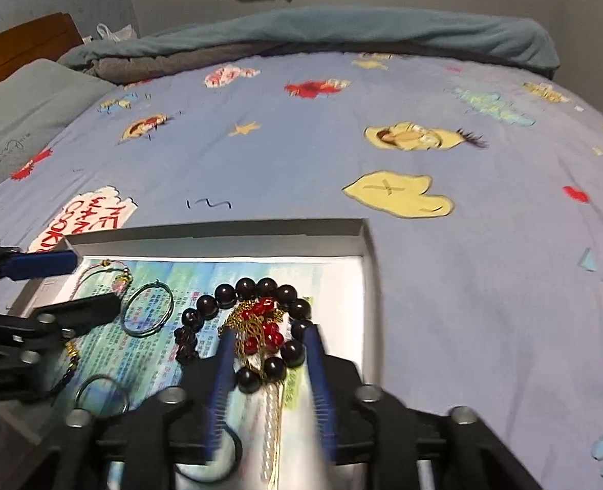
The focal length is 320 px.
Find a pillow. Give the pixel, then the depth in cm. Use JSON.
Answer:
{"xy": [14, 118], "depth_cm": 57.2}

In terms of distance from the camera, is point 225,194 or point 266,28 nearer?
point 225,194

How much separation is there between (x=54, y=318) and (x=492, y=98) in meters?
0.686

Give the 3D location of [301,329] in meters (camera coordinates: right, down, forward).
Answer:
(0.001, 0.049, 0.178)

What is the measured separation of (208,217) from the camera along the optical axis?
28.9 cm

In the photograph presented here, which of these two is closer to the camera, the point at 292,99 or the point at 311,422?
the point at 311,422

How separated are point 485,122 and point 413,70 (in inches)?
12.74

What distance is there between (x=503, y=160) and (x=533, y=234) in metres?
0.136

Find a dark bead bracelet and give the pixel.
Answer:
(297,308)

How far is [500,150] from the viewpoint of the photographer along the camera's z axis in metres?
0.331

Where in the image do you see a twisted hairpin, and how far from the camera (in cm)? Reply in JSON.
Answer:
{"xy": [271, 435], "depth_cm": 14.2}

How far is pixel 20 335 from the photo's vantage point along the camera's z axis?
88 millimetres

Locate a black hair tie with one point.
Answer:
(219, 456)

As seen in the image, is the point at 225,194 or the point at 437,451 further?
the point at 225,194

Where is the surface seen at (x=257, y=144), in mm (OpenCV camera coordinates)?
(-56, -135, 402)

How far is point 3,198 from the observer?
0.407 metres

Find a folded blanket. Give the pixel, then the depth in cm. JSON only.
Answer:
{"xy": [322, 36], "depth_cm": 81.3}

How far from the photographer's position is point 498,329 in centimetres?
16.7

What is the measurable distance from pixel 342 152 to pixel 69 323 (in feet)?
1.046

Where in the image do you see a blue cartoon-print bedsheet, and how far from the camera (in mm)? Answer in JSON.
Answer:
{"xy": [475, 257], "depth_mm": 213}

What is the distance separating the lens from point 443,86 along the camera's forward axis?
20.91 inches

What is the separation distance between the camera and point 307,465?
0.421 feet

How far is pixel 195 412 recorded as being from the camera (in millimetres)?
73
